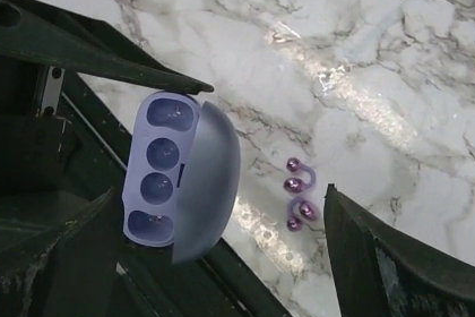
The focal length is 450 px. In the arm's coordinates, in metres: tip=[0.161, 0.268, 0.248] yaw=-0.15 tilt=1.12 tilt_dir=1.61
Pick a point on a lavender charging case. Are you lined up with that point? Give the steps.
Lavender charging case: pixel (183, 168)
Spot straight below the gripper: (336, 222)
Offset right in the image ~ -0.018 m
Offset up in the image ~ 0.013 m
Image right, in the arm's axes = (cos(yaw), sin(yaw)) = (cos(-0.15), sin(-0.15)) = (0.989, -0.149)
Image up, in the arm's axes = (-sin(yaw), cos(yaw)) = (0.149, 0.989)
Move = offset right * image right + offset up * image up = -0.018 * (0.989, -0.149) + 0.013 * (0.149, 0.989) = (-0.016, 0.016) m
Target = tip + move = (0.161, 0.268) + (-0.016, 0.016) = (0.145, 0.284) m
Distance to move = sqrt((-0.016)**2 + 0.016**2) = 0.023 m
Lined up (within 0.02 m)? 0.023 >= 0.02, so no
